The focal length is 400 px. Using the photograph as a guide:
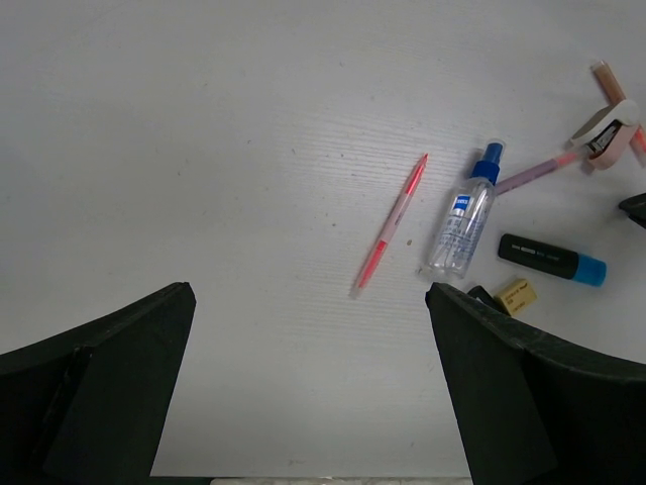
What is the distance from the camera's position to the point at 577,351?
0.083 metres

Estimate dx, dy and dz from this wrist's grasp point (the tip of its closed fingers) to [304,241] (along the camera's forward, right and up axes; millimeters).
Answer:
(192, -13, 22)

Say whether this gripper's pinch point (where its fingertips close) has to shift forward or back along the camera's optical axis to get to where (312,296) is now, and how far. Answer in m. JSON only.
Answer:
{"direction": "forward", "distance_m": 0.190}

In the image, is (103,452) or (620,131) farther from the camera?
(620,131)

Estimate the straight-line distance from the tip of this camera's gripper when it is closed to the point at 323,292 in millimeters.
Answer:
193

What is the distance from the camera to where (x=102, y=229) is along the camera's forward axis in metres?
0.315

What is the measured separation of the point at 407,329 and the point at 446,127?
0.191 metres

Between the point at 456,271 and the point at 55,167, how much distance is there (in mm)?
338

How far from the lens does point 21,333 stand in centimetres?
30.0

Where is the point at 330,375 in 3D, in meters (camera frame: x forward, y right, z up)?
(0.337, 0.004, -0.109)

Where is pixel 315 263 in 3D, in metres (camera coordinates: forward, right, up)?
(0.341, -0.009, -0.013)

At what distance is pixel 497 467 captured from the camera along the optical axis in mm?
93

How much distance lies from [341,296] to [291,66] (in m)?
0.208

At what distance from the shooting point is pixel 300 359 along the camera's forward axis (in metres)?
0.334

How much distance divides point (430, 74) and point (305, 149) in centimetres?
14.2

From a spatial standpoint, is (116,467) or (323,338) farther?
(323,338)

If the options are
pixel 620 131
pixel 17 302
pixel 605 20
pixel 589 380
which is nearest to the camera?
pixel 589 380

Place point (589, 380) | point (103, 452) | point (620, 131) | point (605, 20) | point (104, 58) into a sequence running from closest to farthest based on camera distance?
point (589, 380)
point (103, 452)
point (104, 58)
point (620, 131)
point (605, 20)

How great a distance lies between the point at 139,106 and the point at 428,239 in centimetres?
27.3

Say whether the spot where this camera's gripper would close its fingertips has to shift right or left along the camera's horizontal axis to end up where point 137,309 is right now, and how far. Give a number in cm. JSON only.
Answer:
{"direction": "left", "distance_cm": 4.8}

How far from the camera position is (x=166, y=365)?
0.413 ft

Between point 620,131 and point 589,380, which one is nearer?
point 589,380

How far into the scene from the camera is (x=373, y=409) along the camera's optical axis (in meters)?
0.341

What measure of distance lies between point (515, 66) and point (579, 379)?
407 mm

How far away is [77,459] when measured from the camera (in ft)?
0.269

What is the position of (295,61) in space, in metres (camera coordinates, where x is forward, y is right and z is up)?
(0.350, -0.027, 0.166)

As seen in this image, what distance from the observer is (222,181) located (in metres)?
0.333
